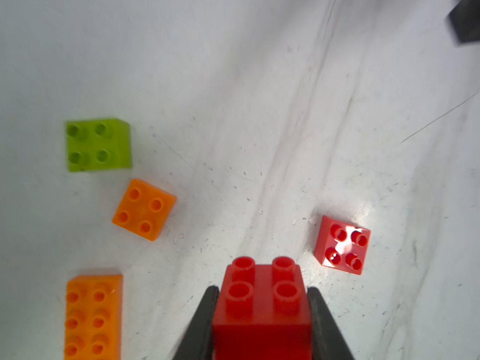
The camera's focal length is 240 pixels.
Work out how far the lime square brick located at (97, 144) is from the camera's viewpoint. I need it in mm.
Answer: Maybe 146 millimetres.
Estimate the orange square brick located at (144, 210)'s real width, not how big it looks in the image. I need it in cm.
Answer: About 3.0 centimetres across.
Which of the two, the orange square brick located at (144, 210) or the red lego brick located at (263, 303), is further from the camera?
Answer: The orange square brick is farther.
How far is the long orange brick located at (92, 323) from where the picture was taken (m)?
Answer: Roughly 0.152 metres from the viewpoint.
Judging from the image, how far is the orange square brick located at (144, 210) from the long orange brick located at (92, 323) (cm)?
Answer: approx 7.3 centimetres
